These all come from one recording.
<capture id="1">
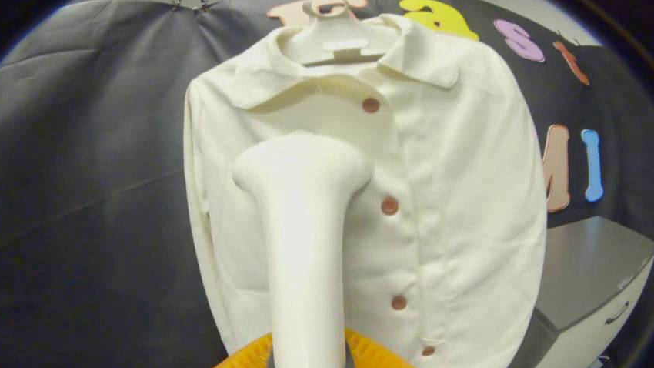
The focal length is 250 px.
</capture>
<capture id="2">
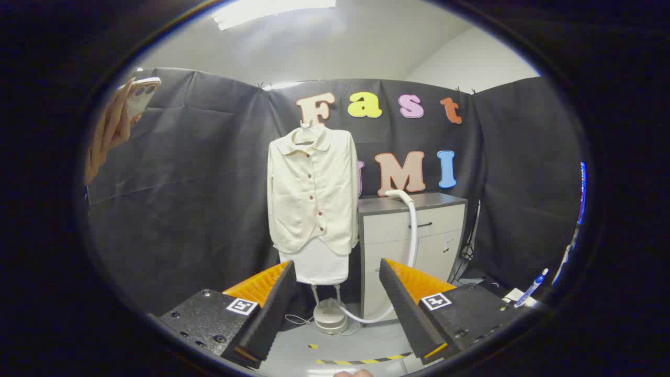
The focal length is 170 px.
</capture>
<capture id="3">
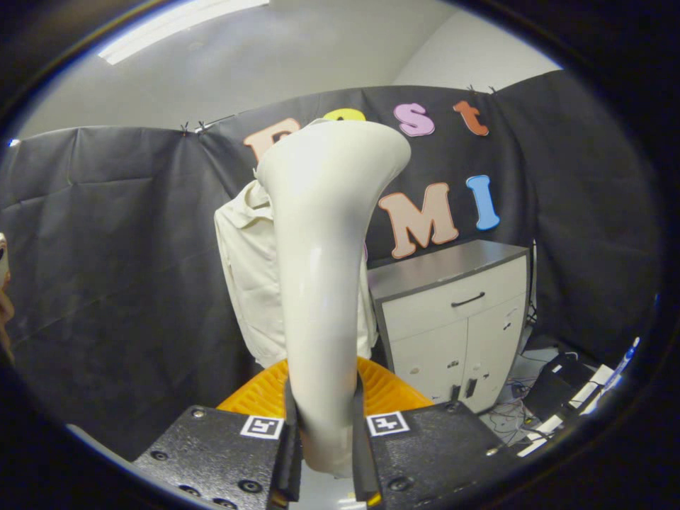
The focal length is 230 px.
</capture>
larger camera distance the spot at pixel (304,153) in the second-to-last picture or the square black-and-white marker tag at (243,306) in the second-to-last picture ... spot at pixel (304,153) in the second-to-last picture
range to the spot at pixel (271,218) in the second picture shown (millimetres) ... 759
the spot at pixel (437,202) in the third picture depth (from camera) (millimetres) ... 517
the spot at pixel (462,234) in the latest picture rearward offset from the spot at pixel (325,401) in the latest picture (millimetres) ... 457
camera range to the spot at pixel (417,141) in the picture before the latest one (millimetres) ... 1022
